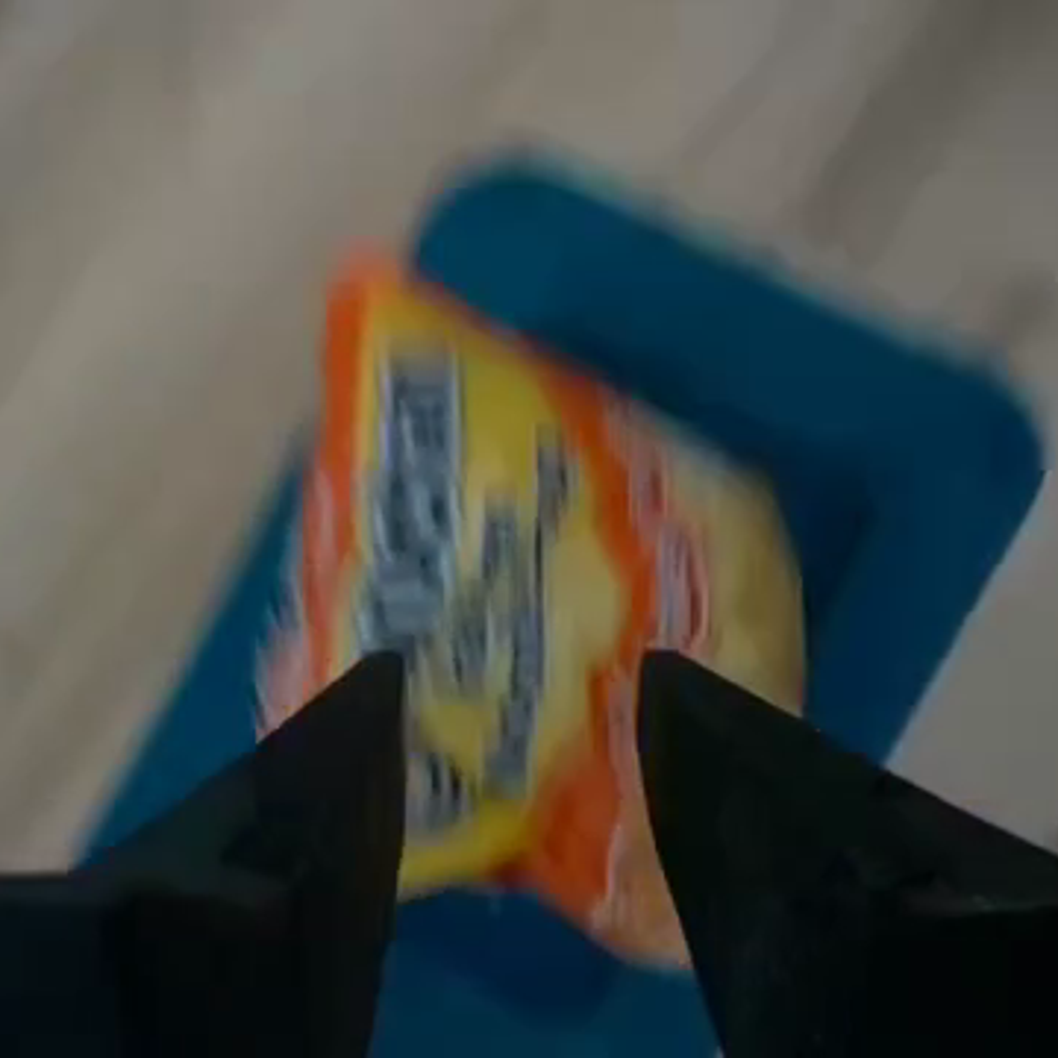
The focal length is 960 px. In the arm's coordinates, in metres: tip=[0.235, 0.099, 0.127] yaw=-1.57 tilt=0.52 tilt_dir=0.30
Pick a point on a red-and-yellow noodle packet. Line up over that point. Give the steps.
Red-and-yellow noodle packet: at (533, 542)
Where the gripper would land: (580, 691)
Offset right in the image ~ -0.003 m
Offset up in the image ~ 0.024 m
Image right, in the arm's axes = (cos(yaw), sin(yaw)) = (cos(-1.57), sin(-1.57)) = (0.001, -1.000)
Image up, in the arm's axes = (-sin(yaw), cos(yaw)) = (1.000, 0.001)
Move = offset right * image right + offset up * image up = -0.003 * (0.001, -1.000) + 0.024 * (1.000, 0.001) = (0.024, 0.003) m
Target = tip + move = (0.235, 0.099) + (0.024, 0.003) = (0.259, 0.102) m
Distance to move = sqrt(0.024**2 + 0.003**2) = 0.024 m
Already lined up (within 0.02 m)? 0.024 >= 0.02, so no
